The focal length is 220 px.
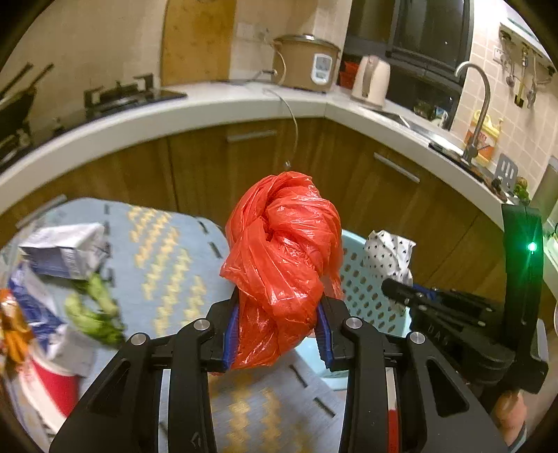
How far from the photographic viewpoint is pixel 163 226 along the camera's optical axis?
23.5 cm

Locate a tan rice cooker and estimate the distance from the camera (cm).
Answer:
(307, 62), 60.4 cm

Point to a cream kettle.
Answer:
(371, 80)

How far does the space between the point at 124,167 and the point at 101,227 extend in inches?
7.94

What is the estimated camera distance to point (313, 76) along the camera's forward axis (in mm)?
641

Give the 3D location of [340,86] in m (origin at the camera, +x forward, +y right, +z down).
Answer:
(0.985, 0.352, -0.823)

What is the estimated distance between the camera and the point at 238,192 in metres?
0.56

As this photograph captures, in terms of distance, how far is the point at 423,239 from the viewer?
1.598ft

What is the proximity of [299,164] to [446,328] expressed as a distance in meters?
0.64

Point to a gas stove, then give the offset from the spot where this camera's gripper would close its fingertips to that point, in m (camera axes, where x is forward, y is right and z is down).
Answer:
(128, 93), offset (0.266, -0.419, -0.419)

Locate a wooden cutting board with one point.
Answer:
(198, 41)

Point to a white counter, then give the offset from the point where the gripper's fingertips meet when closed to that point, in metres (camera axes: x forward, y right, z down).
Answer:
(216, 104), offset (0.221, -0.120, -0.280)

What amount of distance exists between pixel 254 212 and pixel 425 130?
0.99 metres

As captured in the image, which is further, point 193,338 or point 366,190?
point 366,190

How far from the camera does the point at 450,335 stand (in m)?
0.08

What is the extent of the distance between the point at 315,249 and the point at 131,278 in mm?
186

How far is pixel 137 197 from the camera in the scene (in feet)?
1.20

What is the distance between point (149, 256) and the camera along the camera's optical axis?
0.653 feet

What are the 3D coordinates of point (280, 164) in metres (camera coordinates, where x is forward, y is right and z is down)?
(0.608, 0.005, -0.195)

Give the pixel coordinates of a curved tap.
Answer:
(486,100)

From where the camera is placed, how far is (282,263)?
0.09 meters

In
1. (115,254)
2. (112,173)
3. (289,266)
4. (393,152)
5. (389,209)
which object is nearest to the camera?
(289,266)

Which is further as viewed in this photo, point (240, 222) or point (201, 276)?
point (201, 276)
